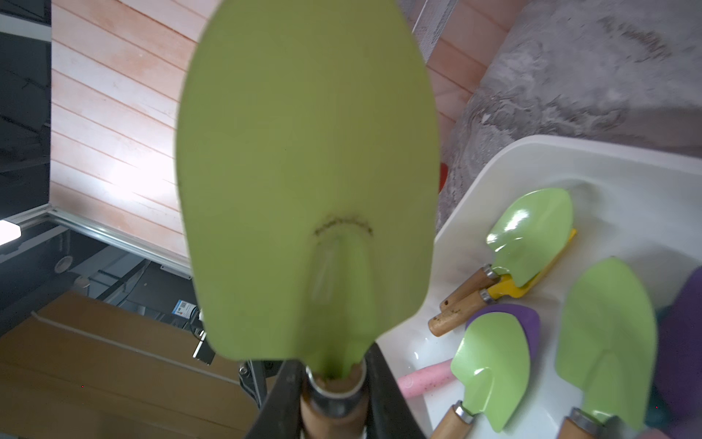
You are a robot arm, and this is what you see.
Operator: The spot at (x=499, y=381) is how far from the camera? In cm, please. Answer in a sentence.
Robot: From the lens, the spot at (x=499, y=381) is about 23.3 centimeters away.
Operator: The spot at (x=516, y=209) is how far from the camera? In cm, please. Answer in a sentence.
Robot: From the lens, the spot at (x=516, y=209) is about 26.4 centimeters away.
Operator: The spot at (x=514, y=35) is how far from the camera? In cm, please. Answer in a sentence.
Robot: From the lens, the spot at (x=514, y=35) is about 43.9 centimeters away.
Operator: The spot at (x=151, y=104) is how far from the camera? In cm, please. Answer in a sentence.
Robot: From the lens, the spot at (x=151, y=104) is about 61.2 centimeters away.
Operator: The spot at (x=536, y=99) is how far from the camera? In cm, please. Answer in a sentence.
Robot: From the lens, the spot at (x=536, y=99) is about 33.5 centimeters away.
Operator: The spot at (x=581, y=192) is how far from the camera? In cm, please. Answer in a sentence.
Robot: From the lens, the spot at (x=581, y=192) is about 22.9 centimeters away.
